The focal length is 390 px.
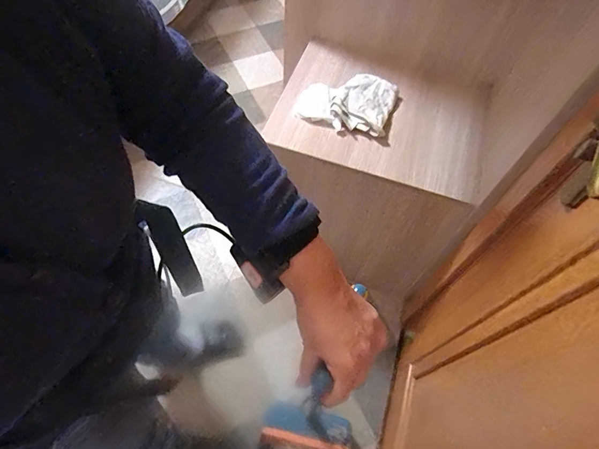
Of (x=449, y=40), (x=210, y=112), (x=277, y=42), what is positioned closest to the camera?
(x=210, y=112)

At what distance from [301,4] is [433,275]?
2.592 ft

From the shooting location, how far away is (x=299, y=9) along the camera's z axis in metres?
1.018

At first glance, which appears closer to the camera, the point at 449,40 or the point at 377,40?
the point at 449,40

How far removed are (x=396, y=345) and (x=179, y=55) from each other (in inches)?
43.05

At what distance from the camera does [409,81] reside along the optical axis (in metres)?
1.013

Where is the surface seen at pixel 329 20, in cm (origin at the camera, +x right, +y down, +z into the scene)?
(8.1, -54.6, 103.7)

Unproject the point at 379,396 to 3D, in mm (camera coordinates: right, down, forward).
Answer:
(241, 519, 1175)

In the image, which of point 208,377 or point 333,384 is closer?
point 333,384

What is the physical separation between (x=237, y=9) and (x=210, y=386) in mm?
1801

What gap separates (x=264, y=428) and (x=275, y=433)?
0.035 m

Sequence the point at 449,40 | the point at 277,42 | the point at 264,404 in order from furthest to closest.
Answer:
the point at 277,42, the point at 264,404, the point at 449,40

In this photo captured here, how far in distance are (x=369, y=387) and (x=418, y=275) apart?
0.398 meters

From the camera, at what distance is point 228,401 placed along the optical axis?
1.157 m

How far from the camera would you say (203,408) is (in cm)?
116.1

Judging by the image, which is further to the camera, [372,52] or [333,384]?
[372,52]

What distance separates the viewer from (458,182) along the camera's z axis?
100.5 cm

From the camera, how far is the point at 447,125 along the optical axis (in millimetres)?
981

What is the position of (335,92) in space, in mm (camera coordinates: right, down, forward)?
(88, -320, 946)

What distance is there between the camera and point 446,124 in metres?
0.981

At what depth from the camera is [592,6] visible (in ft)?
1.821

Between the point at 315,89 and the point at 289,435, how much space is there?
90.0 cm

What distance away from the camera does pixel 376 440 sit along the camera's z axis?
44.48 inches
